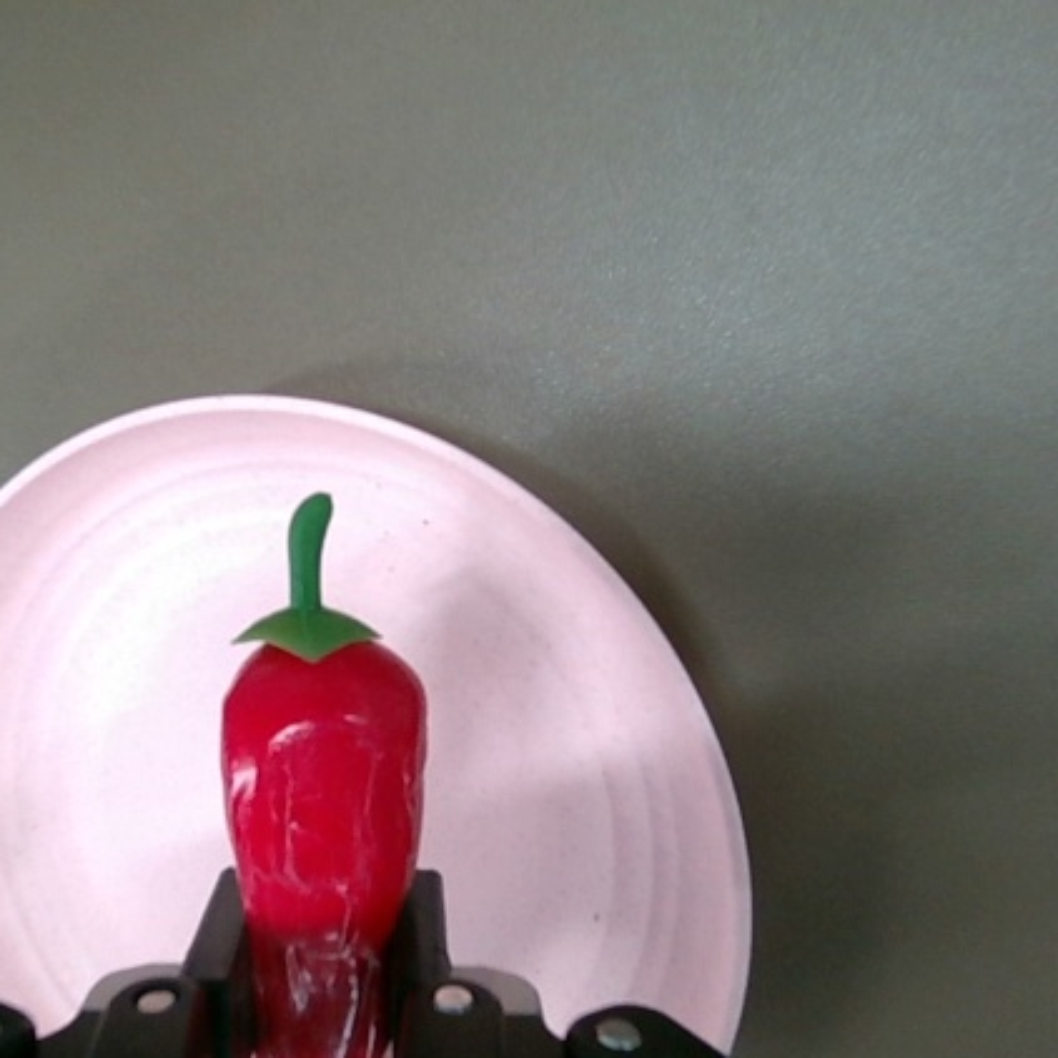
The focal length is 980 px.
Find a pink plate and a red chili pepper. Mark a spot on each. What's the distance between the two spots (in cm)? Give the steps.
Pink plate: at (71, 660), depth ≈ 23.3 cm
Red chili pepper: at (322, 763), depth ≈ 12.9 cm
Difference across the image ≈ 6.7 cm
Depth difference = 23.3 − 12.9 = 10.4 cm
Distance = √(difference across the image² + depth difference²) = √(6.7² + 10.4²) = 12.4 cm
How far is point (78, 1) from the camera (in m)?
0.22
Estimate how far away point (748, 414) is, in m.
0.19
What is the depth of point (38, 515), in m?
0.22
